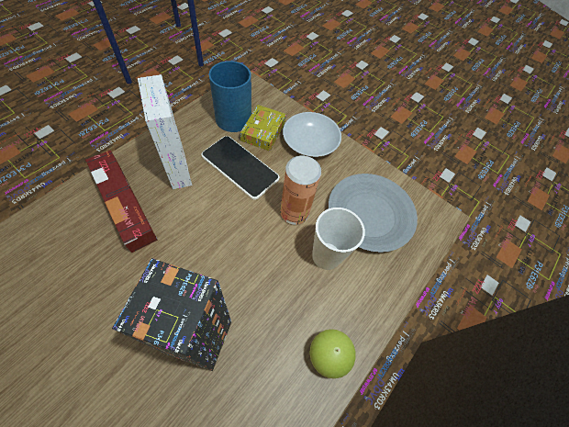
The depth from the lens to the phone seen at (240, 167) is 0.622 m.
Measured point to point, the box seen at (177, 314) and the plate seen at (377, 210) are 0.422 m apart.
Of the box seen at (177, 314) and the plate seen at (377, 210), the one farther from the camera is the plate.
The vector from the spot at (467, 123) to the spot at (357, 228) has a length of 1.553 m.
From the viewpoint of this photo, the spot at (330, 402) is 0.448 m away.
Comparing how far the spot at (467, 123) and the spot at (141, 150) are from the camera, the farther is the spot at (467, 123).
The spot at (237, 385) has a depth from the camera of 0.450 m.
